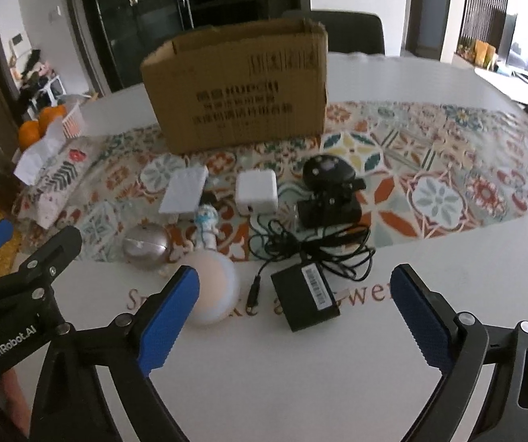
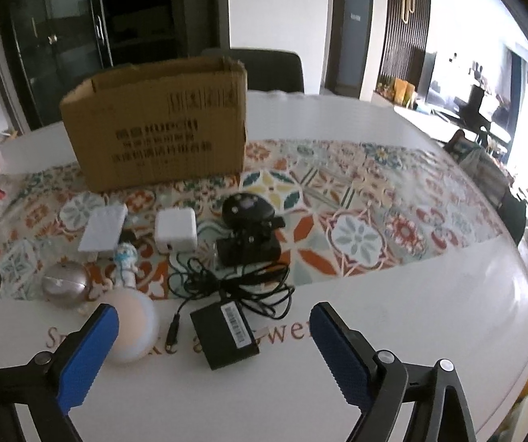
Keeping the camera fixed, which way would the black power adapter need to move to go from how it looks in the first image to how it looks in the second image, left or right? left
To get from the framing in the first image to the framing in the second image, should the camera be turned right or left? right
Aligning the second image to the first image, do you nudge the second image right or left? right
